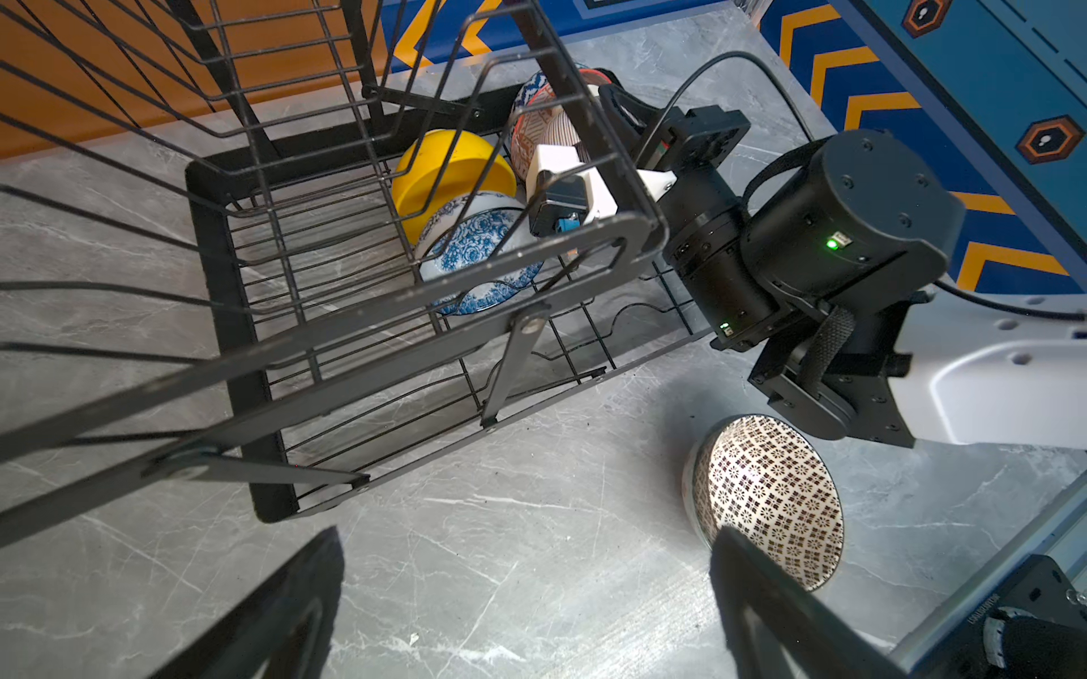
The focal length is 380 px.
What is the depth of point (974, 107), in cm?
45.8
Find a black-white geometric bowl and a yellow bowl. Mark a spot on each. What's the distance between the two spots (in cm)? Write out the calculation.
Black-white geometric bowl: at (770, 494), depth ≈ 33.1 cm
Yellow bowl: at (453, 173), depth ≈ 29.5 cm
Offset across the image ≈ 36.5 cm
Depth offset = 33.1 - 29.5 = 3.6 cm
Total distance = sqrt(offset across the image^2 + depth offset^2) = sqrt(36.5^2 + 3.6^2) = 36.7 cm
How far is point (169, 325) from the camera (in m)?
0.333
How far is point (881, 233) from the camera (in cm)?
16.3
